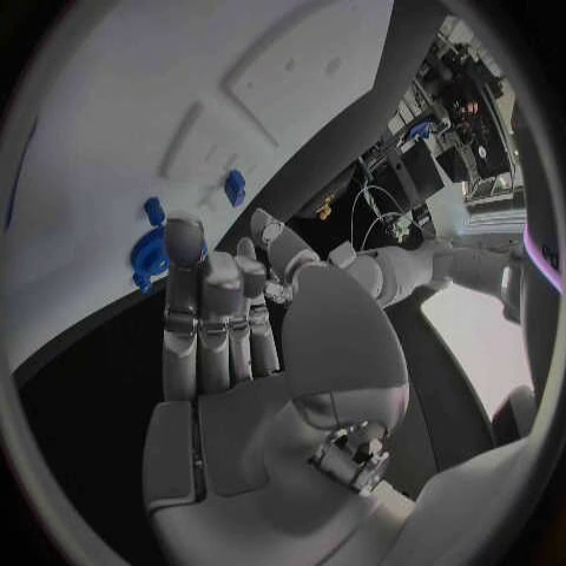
The surface at (173, 195) is at a depth of 117 millimeters.
The surface at (243, 126) is at a depth of 106 millimeters.
The surface at (406, 341) is at a depth of 1725 millimeters.
